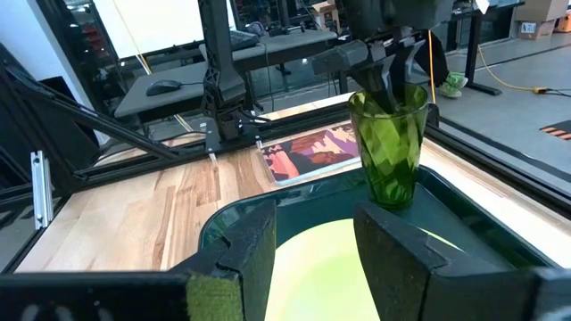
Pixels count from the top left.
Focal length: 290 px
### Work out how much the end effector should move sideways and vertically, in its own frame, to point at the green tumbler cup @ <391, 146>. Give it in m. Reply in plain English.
Aligning the claw with the green tumbler cup @ <391, 146> in the gripper's frame takes 0.110 metres right and 0.050 metres down.

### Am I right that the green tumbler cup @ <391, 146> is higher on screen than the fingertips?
Yes.

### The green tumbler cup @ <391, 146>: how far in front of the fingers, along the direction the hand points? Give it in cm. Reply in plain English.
Ignoring sideways offset, the green tumbler cup @ <391, 146> is ahead of the fingertips along the approach axis by 23.7 centimetres.

